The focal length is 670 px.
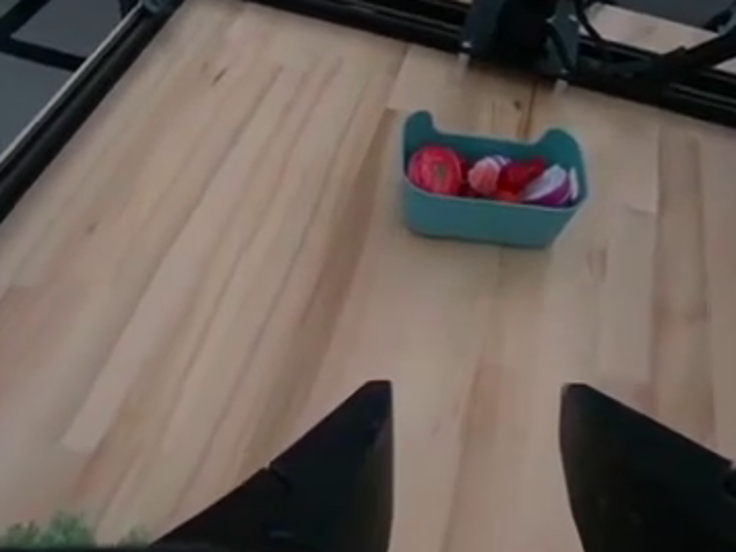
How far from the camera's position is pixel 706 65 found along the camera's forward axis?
0.666 m

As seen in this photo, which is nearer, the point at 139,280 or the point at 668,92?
the point at 139,280

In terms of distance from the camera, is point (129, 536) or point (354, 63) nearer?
point (129, 536)

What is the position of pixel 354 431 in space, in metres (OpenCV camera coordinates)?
(-0.002, 0.020, 0.086)

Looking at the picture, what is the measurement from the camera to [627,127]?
2.270ft

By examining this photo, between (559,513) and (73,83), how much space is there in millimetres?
553

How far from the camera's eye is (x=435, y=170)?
555 millimetres

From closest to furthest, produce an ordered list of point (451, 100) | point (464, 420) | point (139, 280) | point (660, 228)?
point (464, 420) → point (139, 280) → point (660, 228) → point (451, 100)

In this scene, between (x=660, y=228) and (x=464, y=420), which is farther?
(x=660, y=228)

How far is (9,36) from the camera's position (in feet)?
6.773

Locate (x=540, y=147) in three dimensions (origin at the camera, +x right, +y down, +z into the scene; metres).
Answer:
(0.154, -0.114, 0.592)

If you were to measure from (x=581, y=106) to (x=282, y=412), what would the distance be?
46.6 centimetres

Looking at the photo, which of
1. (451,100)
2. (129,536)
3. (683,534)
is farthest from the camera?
(451,100)

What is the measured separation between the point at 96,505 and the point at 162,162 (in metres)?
0.303

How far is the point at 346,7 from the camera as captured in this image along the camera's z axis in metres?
0.748

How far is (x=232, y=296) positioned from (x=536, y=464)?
25.7 centimetres

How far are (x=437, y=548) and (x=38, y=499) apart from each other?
24.7cm

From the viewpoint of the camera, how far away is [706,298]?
0.559 metres

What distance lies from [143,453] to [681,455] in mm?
417

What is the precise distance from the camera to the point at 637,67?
70.6 cm

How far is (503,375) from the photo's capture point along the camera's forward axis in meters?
0.496

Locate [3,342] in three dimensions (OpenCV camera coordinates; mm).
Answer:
(-252, 46, 480)

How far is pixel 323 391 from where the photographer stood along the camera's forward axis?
1.561ft
